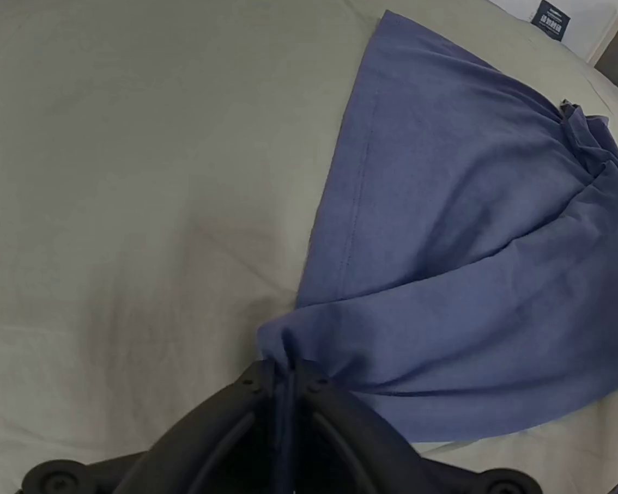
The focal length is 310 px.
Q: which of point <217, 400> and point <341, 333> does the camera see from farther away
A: point <341, 333>
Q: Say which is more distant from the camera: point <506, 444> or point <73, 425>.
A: point <506, 444>
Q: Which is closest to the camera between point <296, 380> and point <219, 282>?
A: point <296, 380>
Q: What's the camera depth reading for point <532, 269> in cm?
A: 16.1
